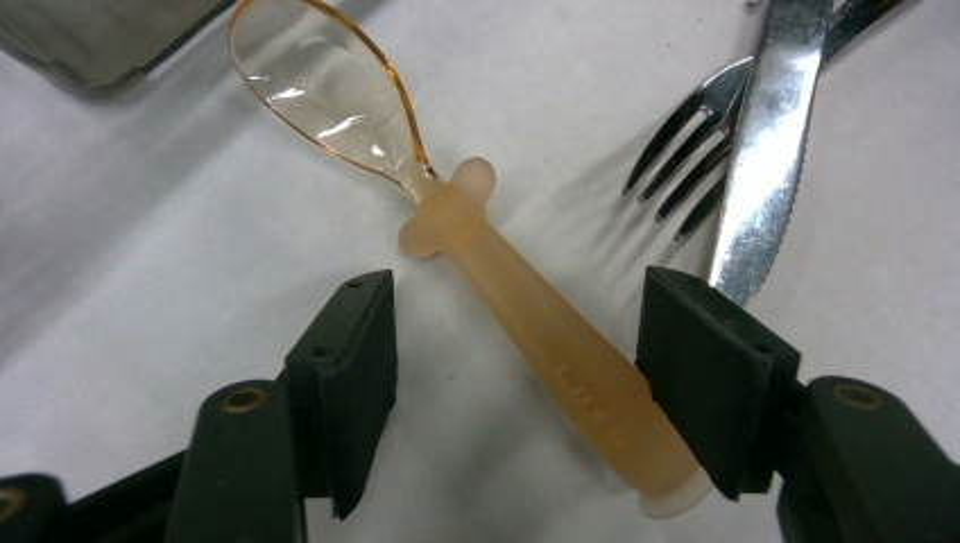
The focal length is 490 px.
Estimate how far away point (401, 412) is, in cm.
10.7
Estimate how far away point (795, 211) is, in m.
0.120
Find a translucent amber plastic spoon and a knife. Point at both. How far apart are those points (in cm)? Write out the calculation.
Translucent amber plastic spoon: at (315, 69), depth ≈ 11.2 cm
Knife: at (777, 96), depth ≈ 11.8 cm
Difference in the image plane ≈ 11.0 cm
Depth difference = 11.8 - 11.2 = 0.6 cm
Total distance = sqrt(difference in the image plane^2 + depth difference^2) = sqrt(11.0^2 + 0.6^2) = 11.0 cm
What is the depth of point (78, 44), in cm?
9.7
